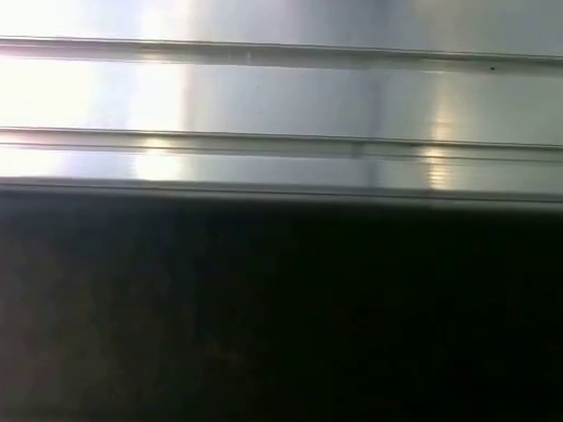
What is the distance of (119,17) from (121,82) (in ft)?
0.094

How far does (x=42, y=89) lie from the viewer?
0.629 feet

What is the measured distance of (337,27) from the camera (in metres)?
0.195

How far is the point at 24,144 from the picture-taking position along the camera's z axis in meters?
0.193

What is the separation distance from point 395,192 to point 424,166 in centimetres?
1.8

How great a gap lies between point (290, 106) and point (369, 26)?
0.051 meters

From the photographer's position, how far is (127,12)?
19.3 centimetres

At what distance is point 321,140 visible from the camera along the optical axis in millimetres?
196

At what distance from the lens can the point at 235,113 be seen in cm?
19.4

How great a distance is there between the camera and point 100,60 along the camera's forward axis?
0.192 meters

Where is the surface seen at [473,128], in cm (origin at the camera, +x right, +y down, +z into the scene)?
(8.8, -3.8, 19.6)

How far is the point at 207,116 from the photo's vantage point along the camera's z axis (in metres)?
0.194

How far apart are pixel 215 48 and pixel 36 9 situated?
3.21 inches

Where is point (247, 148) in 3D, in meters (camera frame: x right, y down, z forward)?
(-0.015, -0.028, 0.195)

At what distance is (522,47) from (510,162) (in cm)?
5.3

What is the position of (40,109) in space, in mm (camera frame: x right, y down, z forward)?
(-108, -45, 192)

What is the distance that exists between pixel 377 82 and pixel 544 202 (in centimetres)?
9.4

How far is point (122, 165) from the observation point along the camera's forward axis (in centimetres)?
19.4
